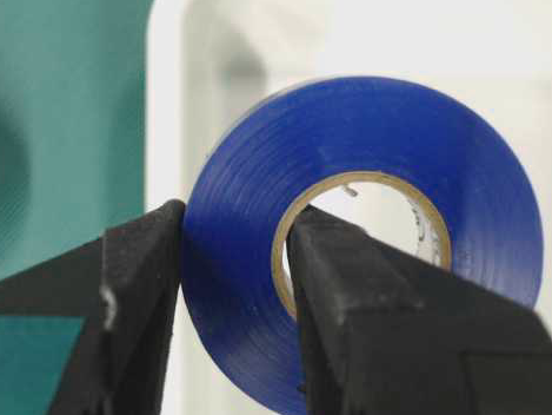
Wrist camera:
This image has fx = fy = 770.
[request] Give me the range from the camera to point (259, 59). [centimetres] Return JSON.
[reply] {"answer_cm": 25.1}
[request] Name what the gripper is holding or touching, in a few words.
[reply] a roll of blue tape
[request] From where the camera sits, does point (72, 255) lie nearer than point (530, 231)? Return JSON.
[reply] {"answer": true}
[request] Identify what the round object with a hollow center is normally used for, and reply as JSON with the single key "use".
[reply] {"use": "sticking, sealing or wrapping things"}
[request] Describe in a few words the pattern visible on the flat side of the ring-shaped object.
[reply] fine concentric rings
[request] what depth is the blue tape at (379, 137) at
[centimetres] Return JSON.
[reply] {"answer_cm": 14.7}
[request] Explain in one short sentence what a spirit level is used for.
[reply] A spirit level is used to check whether a surface is perfectly horizontal or vertical.
